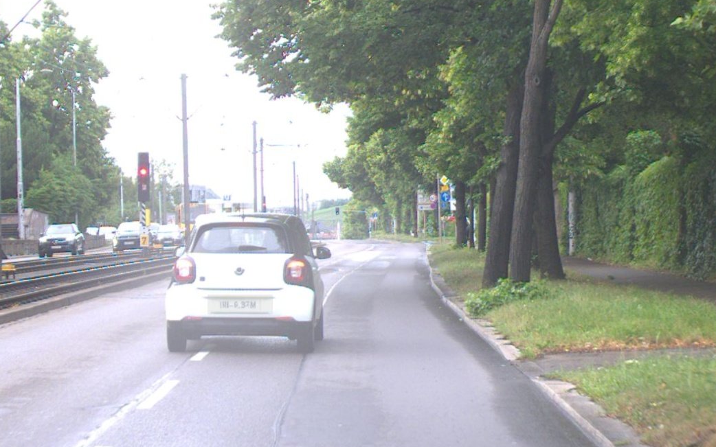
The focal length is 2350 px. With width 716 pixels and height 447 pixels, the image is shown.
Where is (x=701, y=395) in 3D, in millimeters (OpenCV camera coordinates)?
(2402, 1199, 16468)

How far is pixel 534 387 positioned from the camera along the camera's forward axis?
20.3 meters

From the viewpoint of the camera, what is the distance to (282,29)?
47032 mm

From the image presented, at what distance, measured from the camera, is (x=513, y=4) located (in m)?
38.5

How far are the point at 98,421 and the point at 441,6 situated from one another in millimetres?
27544

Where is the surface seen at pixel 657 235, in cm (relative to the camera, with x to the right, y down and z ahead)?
(766, 31, 6025)

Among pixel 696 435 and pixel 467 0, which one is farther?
pixel 467 0

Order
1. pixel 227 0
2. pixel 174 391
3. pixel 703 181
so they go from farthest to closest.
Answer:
pixel 703 181 → pixel 227 0 → pixel 174 391

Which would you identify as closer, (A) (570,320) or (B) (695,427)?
(B) (695,427)

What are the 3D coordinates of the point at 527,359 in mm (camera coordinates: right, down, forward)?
(1777, 1417, 24708)

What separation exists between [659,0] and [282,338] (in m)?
8.14

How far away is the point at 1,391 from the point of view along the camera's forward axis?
65.7 ft

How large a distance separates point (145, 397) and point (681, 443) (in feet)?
20.3

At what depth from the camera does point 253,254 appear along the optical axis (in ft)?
81.5

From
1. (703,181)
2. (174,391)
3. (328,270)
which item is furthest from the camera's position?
(703,181)

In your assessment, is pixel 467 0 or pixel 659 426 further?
pixel 467 0

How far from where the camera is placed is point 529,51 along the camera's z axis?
39.8 m

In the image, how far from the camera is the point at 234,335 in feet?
82.5

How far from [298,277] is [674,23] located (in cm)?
787

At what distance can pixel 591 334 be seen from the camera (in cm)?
2566

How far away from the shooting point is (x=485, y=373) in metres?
22.2

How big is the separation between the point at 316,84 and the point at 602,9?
13.4 m

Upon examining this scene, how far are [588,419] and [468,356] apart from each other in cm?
778
